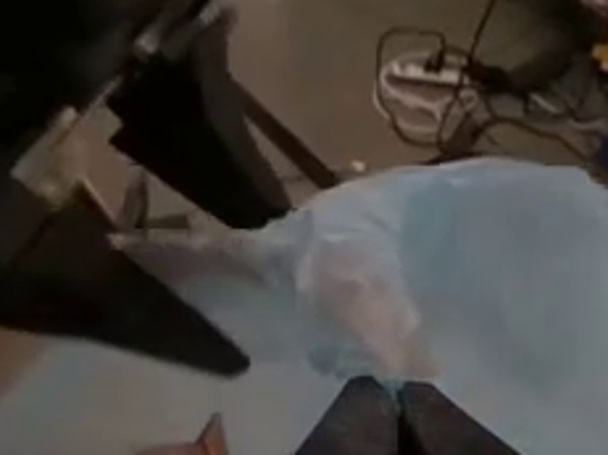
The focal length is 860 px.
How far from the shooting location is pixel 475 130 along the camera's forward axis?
7.676ft

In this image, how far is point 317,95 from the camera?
7.648 feet

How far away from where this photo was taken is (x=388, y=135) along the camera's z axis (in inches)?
88.68

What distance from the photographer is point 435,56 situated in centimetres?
258.1

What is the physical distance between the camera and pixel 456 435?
81mm

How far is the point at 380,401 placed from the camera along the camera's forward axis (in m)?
0.092

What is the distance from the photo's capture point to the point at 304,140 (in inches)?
86.09

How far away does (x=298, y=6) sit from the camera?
2670 mm
